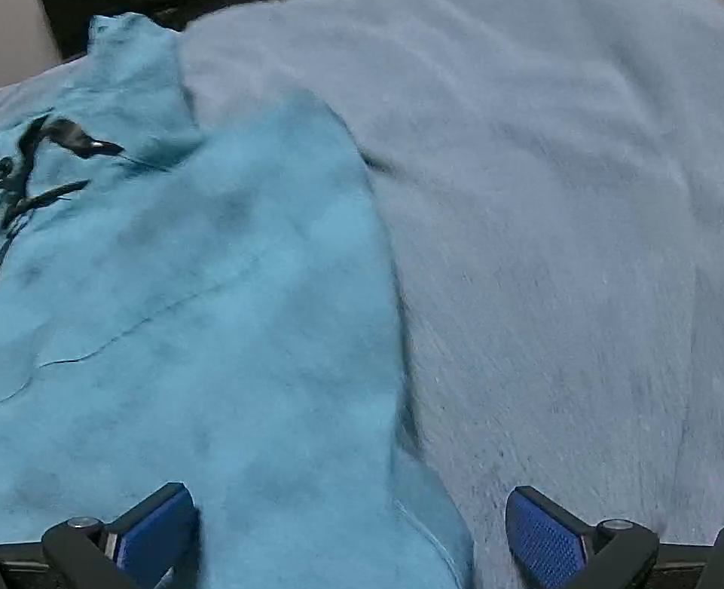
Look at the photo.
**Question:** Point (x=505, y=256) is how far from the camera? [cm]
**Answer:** Depth: 22.4 centimetres.

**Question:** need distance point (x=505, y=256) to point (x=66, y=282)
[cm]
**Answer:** They're about 23.7 centimetres apart.

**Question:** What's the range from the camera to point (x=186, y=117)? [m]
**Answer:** 0.433 metres.

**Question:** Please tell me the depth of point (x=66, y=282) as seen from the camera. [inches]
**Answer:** Approximately 11.5 inches.

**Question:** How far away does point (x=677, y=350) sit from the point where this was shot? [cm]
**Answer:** Depth: 17.4 centimetres.

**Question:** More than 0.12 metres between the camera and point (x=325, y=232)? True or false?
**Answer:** True.

